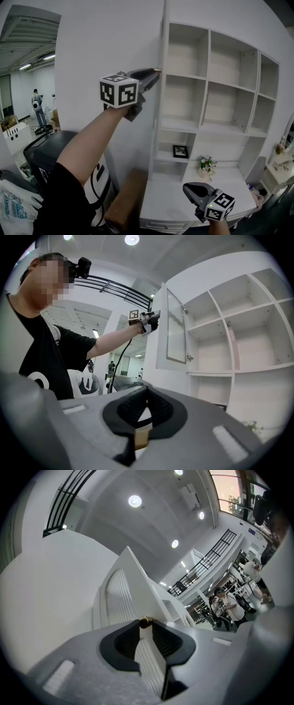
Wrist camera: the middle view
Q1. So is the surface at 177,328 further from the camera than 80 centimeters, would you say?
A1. no

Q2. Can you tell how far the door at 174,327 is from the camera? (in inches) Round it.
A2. 16 inches

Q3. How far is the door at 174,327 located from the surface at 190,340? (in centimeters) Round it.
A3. 21 centimeters

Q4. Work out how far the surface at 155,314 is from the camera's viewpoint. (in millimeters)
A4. 350 millimeters

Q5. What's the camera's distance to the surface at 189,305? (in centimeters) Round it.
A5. 55 centimeters

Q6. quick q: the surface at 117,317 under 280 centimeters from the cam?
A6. yes

